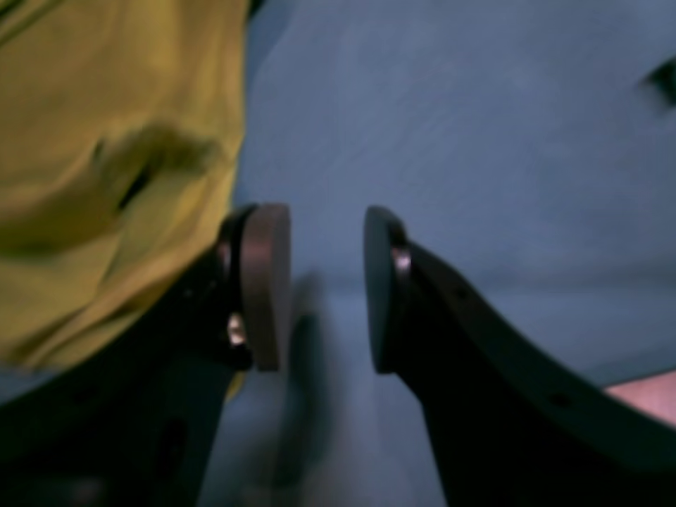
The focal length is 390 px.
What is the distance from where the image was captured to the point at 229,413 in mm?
167

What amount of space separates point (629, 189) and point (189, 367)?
154 mm

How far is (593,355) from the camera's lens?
0.140 meters

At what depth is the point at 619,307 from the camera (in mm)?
139

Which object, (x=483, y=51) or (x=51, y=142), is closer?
(x=483, y=51)

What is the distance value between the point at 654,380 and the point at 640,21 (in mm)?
125

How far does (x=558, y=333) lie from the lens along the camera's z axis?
0.142 m

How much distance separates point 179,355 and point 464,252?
115 millimetres

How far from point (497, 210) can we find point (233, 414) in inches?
5.43

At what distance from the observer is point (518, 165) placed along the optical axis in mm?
148

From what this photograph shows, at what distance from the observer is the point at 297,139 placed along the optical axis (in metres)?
0.168

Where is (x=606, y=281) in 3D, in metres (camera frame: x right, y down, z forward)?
(0.095, 0.010, 0.140)

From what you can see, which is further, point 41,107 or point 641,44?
point 41,107

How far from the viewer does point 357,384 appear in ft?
0.513

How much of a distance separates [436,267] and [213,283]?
1.95 inches

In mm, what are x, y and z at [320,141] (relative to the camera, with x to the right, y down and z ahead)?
(-8, -48, 166)

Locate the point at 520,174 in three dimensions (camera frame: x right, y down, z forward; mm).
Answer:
(68, -30, 147)

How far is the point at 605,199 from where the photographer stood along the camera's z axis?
14.1 centimetres

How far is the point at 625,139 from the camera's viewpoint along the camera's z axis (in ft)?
0.459

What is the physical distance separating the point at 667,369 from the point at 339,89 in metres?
0.159

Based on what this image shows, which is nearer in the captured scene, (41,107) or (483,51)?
(483,51)
